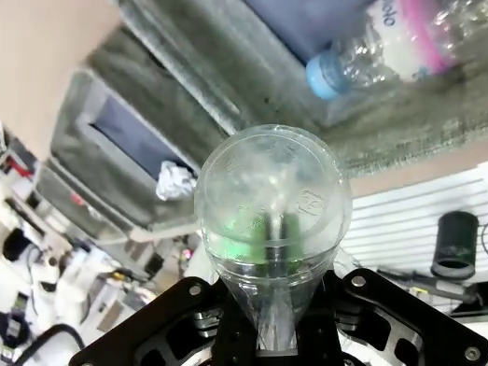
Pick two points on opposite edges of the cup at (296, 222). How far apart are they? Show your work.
True size ≈ 4.5 cm
Edges: (215, 269), (349, 193)
Size in the image = sqrt((349 - 215)^2 + (269 - 193)^2) = 154 px
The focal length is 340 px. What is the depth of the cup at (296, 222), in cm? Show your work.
Depth = focal length * true size / size in the image = 340 * 4.5 / 154 = 9.9 cm
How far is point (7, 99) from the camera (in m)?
0.61
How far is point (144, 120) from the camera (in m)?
0.29
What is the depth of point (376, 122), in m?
0.24
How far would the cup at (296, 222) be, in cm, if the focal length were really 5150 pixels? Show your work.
Depth = focal length * true size / size in the image = 5150 * 4.5 / 154 = 150.5 cm
